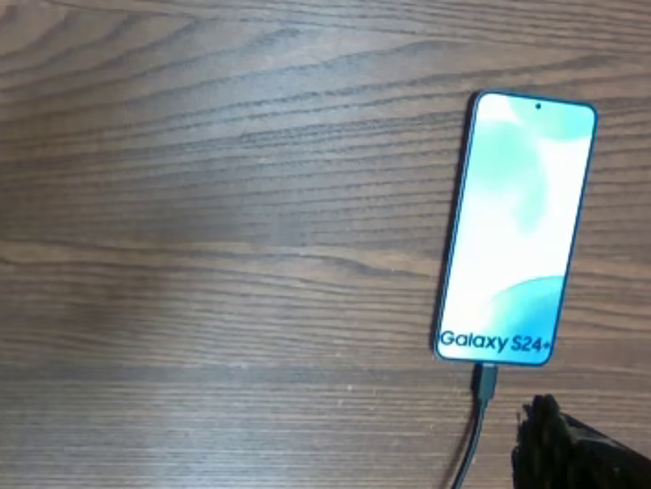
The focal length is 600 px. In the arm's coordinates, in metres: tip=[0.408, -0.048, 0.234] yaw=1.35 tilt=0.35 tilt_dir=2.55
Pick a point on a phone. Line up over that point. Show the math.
Phone: pixel (532, 133)
Spot straight below the gripper: (183, 231)
Offset right in the image: about 0.196 m
Offset up in the image: about 0.055 m
Image right, in the arm's axes = (cos(yaw), sin(yaw)) = (cos(1.35), sin(1.35)) = (0.219, 0.976)
Image up, in the arm's axes = (-sin(yaw), cos(yaw)) = (-0.976, 0.219)
Move = offset right * image right + offset up * image up = 0.196 * (0.219, 0.976) + 0.055 * (-0.976, 0.219) = (-0.011, 0.203) m
Goal = tip + move = (0.408, -0.048) + (-0.011, 0.203) = (0.397, 0.155) m
Length of the move = sqrt((-0.011)^2 + 0.203^2) = 0.203 m
Lined up already (within 0.02 m)? 0.203 >= 0.02, so no
